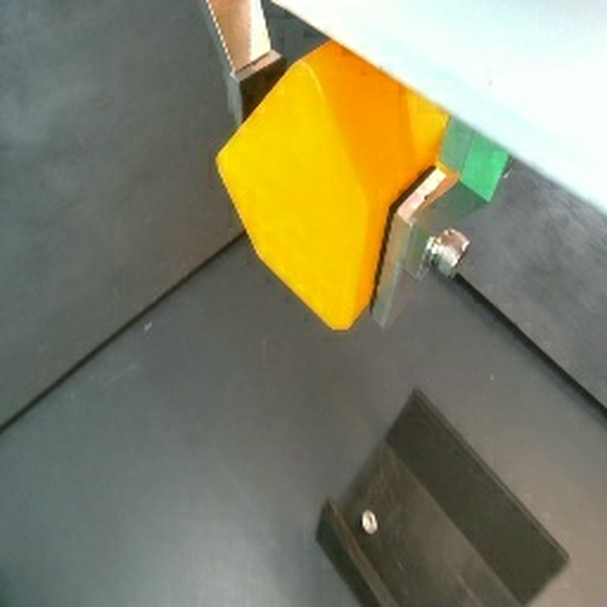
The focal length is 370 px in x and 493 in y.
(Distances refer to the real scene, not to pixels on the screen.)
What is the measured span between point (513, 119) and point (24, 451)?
35.4 centimetres

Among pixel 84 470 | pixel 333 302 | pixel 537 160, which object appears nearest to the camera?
pixel 537 160

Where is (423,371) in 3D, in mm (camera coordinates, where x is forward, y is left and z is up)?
(325, -111, -43)

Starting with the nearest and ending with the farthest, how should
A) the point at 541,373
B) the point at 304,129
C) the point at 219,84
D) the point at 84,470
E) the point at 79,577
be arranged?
the point at 304,129
the point at 79,577
the point at 84,470
the point at 541,373
the point at 219,84

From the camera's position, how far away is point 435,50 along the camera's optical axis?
0.067 meters

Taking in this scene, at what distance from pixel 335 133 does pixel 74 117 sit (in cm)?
28.6

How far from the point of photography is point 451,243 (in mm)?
106

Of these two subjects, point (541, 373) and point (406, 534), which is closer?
point (406, 534)

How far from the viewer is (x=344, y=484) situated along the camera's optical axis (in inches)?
11.11

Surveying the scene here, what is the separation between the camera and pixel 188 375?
319 mm

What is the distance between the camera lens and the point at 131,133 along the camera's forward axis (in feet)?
1.050

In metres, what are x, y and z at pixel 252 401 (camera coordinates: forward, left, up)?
(0.310, 0.037, -0.060)

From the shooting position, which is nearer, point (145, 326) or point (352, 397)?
point (352, 397)

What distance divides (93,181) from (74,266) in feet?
0.183

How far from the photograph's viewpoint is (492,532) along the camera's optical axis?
0.250m

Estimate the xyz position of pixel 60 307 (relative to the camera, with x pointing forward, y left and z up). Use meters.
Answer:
(0.304, 0.195, -0.001)

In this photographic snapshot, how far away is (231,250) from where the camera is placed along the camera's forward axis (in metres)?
0.379

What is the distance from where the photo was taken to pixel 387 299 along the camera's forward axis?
128 mm

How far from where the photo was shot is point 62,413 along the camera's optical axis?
0.991 ft

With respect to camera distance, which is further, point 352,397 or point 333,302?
point 352,397

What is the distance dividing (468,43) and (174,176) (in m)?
0.316

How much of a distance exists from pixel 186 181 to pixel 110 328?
0.121 m

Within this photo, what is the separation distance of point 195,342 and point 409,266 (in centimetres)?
25.4
